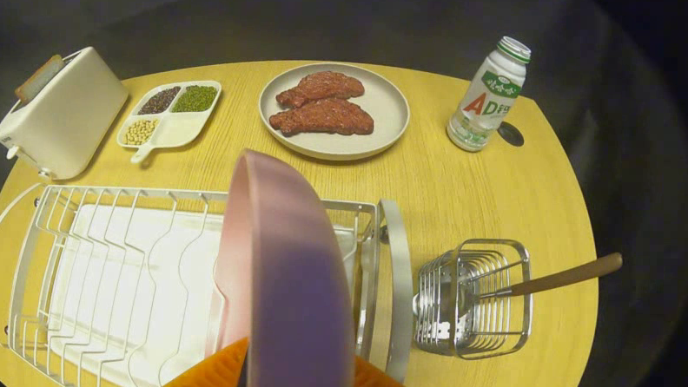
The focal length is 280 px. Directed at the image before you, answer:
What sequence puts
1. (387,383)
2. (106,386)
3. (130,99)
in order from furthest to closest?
(130,99) > (106,386) > (387,383)

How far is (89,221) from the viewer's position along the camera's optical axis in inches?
10.18

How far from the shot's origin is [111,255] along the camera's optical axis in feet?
0.780

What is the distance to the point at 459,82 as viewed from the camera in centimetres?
47.2

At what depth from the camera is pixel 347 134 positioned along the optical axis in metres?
0.350

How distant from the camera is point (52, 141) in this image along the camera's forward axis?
0.227 metres

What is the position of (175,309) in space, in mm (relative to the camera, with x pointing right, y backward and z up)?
(-158, -216, -126)

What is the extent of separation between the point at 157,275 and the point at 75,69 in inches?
14.93

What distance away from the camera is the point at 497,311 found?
237mm

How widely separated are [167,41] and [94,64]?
166 mm

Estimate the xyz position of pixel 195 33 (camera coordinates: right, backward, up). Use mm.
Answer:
(-247, -398, 359)

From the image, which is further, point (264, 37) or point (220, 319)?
point (264, 37)

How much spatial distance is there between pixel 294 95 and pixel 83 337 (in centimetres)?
44.9

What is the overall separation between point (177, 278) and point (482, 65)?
0.421 meters

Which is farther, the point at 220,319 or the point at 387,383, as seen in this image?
the point at 220,319

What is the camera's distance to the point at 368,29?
1.389 feet

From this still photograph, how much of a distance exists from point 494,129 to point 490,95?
61mm

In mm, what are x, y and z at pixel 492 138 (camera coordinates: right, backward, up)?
(230, -386, 101)

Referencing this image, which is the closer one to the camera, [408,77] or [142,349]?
[142,349]

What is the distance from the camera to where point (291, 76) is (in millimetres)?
401

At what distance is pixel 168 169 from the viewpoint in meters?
0.314

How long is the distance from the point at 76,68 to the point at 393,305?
1.676 feet

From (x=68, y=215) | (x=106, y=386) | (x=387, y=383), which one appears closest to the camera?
(x=387, y=383)
